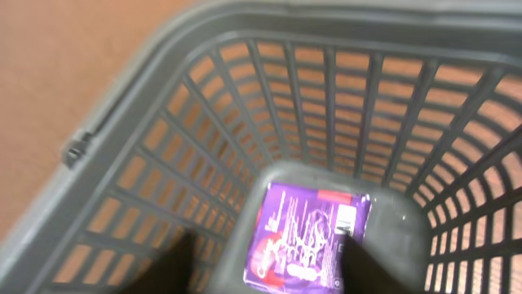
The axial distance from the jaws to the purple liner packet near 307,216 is 16.7 cm.
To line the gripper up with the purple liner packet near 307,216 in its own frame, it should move 5.2 cm to the right and 13.1 cm down.
